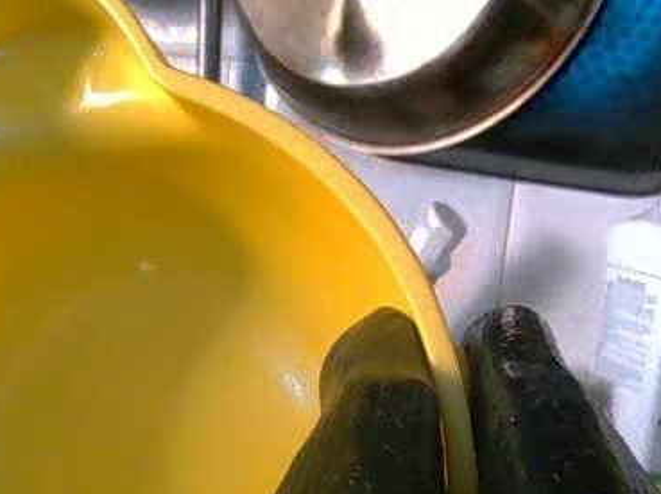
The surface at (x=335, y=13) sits forty-five centimetres from the camera.
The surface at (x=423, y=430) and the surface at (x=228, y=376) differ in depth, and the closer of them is the surface at (x=423, y=430).
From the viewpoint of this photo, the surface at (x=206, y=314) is fourteen centimetres away.
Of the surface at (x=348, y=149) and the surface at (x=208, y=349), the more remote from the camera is the surface at (x=348, y=149).
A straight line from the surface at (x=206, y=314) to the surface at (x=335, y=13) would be thirty-four centimetres long.
